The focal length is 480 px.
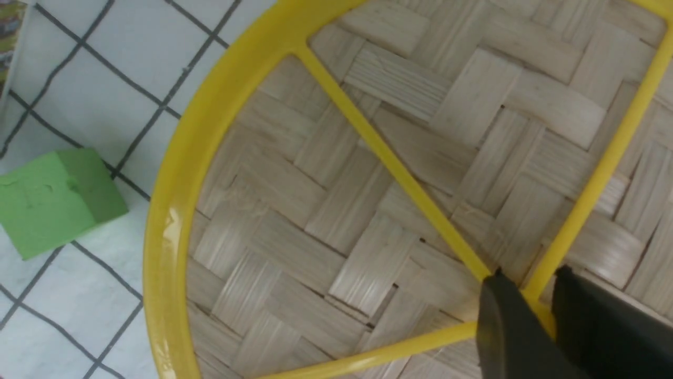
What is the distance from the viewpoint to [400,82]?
0.462 ft

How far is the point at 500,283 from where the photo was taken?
104 millimetres

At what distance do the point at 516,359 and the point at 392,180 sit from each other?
68mm

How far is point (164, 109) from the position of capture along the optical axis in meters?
0.229

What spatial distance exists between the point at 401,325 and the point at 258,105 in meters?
0.080

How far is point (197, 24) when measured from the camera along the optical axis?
0.223m

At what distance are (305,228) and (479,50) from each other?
7.3 centimetres

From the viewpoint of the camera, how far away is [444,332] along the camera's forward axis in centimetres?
13.8

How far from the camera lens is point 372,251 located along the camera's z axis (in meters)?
0.140

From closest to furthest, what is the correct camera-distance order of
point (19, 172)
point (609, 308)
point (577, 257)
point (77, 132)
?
point (609, 308)
point (577, 257)
point (19, 172)
point (77, 132)

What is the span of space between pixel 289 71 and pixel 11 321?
206 millimetres

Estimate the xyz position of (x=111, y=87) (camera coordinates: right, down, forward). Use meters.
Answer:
(-0.114, -0.054, 0.232)

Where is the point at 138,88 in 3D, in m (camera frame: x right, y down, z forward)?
(-0.100, -0.053, 0.231)

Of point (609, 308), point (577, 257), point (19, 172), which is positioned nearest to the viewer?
point (609, 308)

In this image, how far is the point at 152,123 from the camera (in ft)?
0.758

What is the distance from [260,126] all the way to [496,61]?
0.238 feet

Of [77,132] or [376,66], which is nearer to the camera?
[376,66]

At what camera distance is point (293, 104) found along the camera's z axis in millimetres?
146

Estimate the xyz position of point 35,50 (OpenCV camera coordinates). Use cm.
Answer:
(-15.0, -7.1, 23.1)

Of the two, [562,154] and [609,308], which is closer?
[609,308]

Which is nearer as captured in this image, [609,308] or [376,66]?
[609,308]

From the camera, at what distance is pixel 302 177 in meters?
0.143

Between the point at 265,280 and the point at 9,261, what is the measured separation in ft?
0.564
